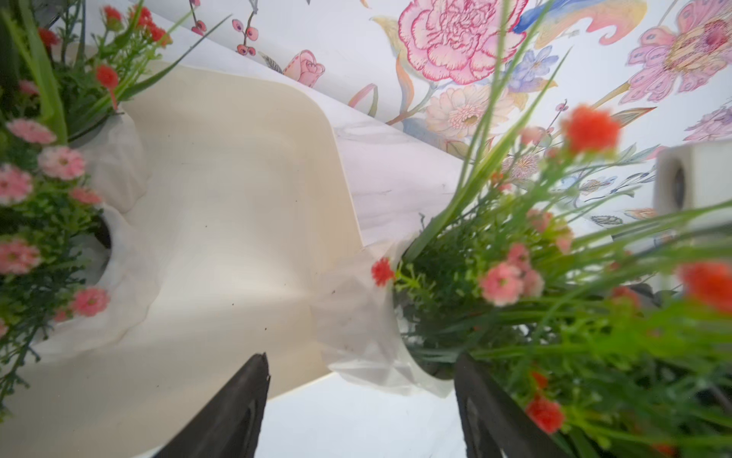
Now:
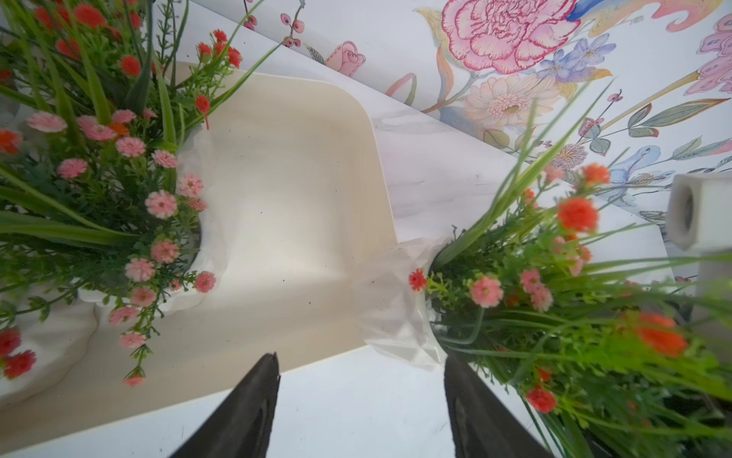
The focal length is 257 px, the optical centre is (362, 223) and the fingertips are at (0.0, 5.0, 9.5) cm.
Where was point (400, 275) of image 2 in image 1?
[363, 278]
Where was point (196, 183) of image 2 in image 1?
[73, 160]
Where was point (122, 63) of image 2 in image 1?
out of view
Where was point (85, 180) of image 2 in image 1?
out of view
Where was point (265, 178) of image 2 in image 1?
[211, 188]
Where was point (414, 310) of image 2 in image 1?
[381, 317]
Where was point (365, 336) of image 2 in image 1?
[328, 360]
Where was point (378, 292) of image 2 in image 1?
[340, 304]
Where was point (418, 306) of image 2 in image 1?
[384, 311]
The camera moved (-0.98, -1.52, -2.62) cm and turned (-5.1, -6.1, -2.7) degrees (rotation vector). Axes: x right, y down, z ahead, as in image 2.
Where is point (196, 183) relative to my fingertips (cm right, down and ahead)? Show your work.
Match in image 1: (73, 160)
Lens distortion: small
With the camera's turn undone = (73, 160) rotated by (5.1, 6.1, 2.7) degrees = (126, 131)
Parallax in x = 126 - 196 = -70 px
Pixels from centre = 126 - 362 = -236 px
Depth = (focal length * move right - pixels from centre * move ahead) / parallax = (257 * (-0.98) - (-236) * (-2.62)) / (-70) = (-251.86 - 618.32) / (-70) = -870.18 / (-70) = 12.4 cm
Right of the camera = (x - centre x) * depth / focal length = (196 - 362) * 12.4 / 257 = -8.0 cm
Down from the camera = (y - centre y) * depth / focal length = (183 - 223) * 12.4 / 257 = -1.9 cm
Offset = (right, down, depth) - fingertips = (-8.0, -1.9, 12.4) - (0.0, 5.0, 9.5) = (-8.0, -6.9, 2.9) cm
Between the fingers? no
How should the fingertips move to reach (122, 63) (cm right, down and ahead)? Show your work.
Match in image 1: out of view, so can't triangulate
Depth ≈ 12.8 cm
Right of the camera ≈ -12.0 cm
Down from the camera ≈ -7.5 cm
Offset = (right, down, depth) - fingertips = (-12.0, -7.5, 12.8) - (0.0, 5.0, 9.5) = (-12.0, -12.5, 3.3) cm
Between the fingers? no
